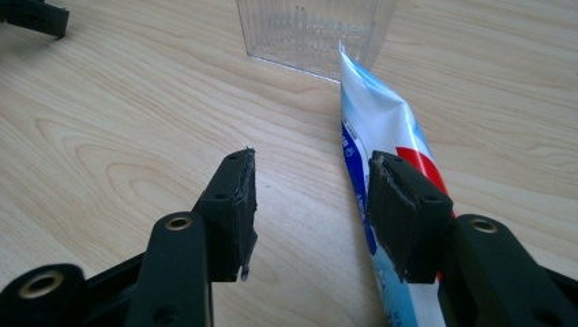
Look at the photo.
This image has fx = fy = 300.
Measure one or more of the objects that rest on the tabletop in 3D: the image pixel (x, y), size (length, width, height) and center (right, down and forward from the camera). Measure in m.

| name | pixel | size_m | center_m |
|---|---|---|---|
| black plastic part | [408, 214] | [0.048, 0.013, 0.075] | [0.039, 0.027, 0.119] |

